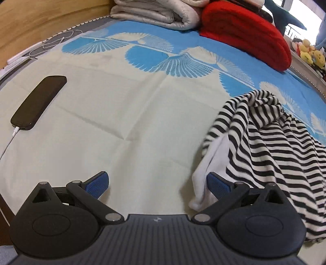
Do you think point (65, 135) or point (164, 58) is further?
point (164, 58)

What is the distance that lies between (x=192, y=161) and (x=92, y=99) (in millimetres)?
223

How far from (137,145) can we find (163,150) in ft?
0.133

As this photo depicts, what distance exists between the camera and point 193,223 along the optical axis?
57 mm

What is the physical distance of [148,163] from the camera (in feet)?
0.698

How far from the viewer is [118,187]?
0.186 meters

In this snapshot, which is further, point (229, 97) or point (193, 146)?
point (229, 97)

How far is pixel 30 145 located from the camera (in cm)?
19.9

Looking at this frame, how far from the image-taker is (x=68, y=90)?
0.287 meters

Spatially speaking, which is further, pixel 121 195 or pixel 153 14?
pixel 153 14

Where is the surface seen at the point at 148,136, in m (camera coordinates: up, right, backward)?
(0.000, -0.017, -0.239)

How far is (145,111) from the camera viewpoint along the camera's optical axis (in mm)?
272

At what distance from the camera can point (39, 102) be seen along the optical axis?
0.250 metres

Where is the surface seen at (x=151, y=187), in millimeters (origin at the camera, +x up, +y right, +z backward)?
(-66, -10, -192)

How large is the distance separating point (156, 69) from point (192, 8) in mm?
603

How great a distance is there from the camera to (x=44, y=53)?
1.361ft

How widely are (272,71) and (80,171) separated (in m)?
0.910
